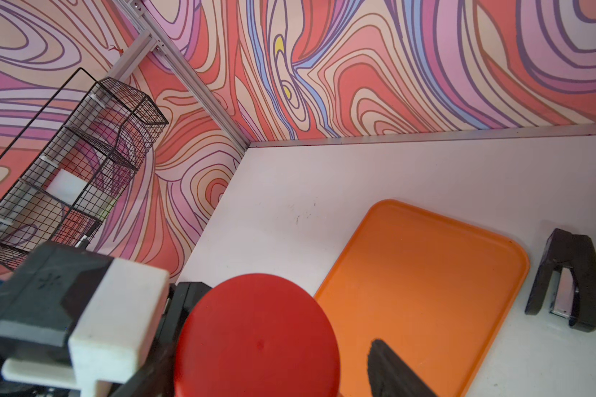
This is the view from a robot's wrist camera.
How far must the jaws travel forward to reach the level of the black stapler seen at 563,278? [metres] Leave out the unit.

0.158

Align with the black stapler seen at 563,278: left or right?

right

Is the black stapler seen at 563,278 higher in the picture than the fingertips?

yes

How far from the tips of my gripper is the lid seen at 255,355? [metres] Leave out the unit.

0.013

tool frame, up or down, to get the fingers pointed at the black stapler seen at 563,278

down

